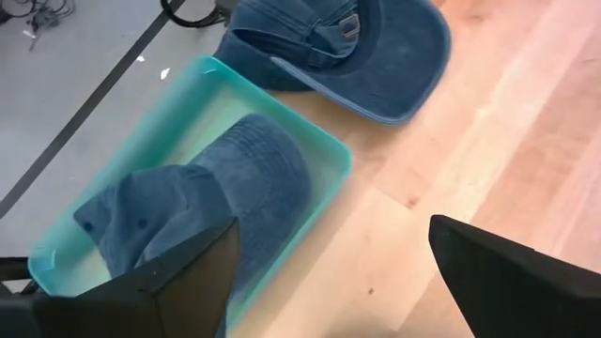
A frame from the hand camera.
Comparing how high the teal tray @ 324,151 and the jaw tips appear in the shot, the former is higher.
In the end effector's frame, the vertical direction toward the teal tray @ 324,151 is down.
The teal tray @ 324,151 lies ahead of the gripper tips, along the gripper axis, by 0.166 metres.
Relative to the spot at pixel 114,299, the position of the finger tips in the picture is higher.
